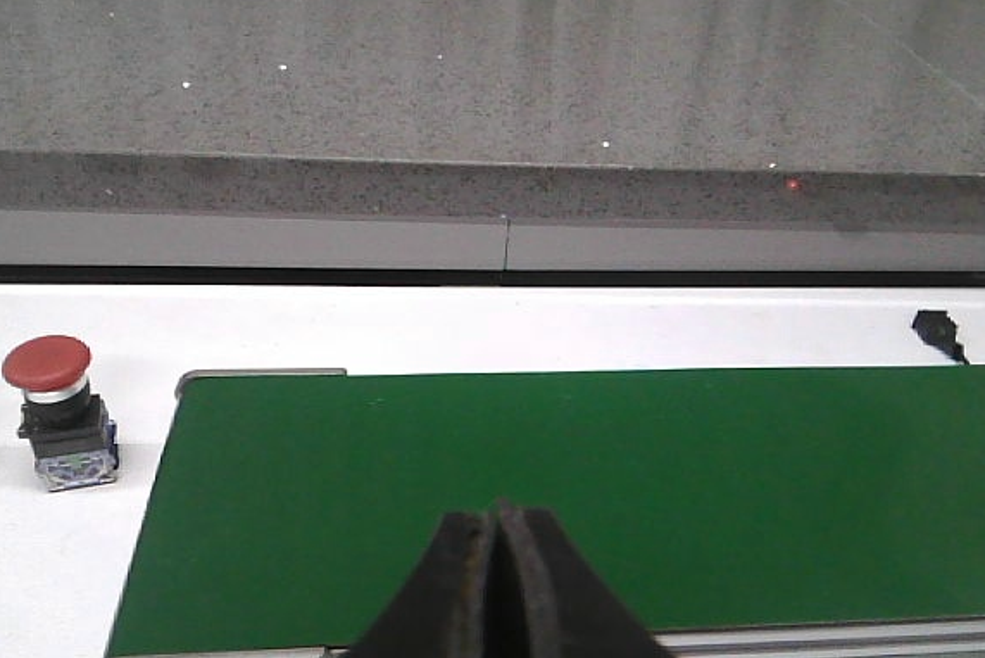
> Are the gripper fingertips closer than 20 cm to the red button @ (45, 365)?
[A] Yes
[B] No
B
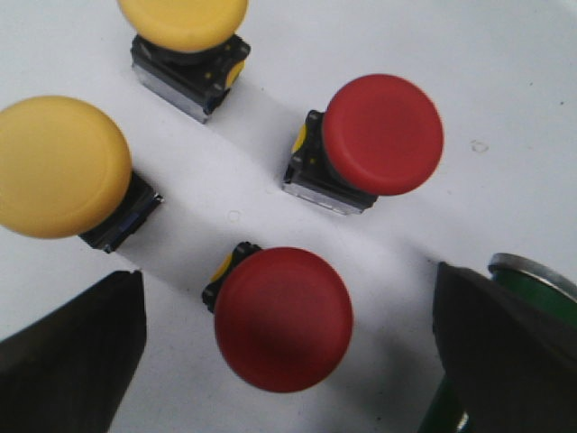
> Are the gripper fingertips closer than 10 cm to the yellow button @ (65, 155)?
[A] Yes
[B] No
A
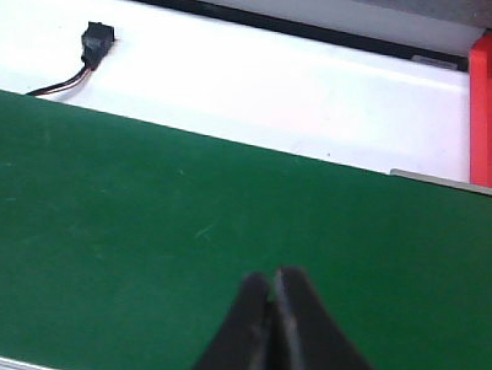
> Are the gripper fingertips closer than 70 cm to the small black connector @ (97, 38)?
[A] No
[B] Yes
B
